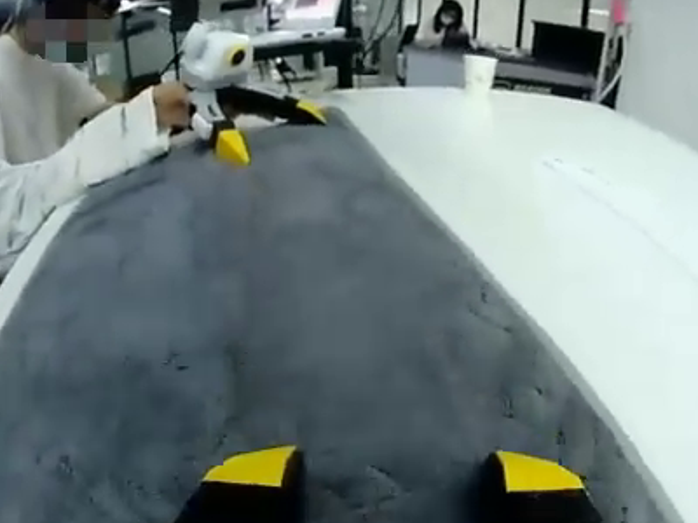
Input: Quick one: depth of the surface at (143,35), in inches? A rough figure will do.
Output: 177 inches
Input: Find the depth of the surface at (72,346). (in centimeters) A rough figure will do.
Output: 16 centimeters
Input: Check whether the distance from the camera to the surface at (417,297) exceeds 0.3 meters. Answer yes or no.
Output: No
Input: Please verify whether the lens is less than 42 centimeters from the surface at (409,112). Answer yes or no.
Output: No
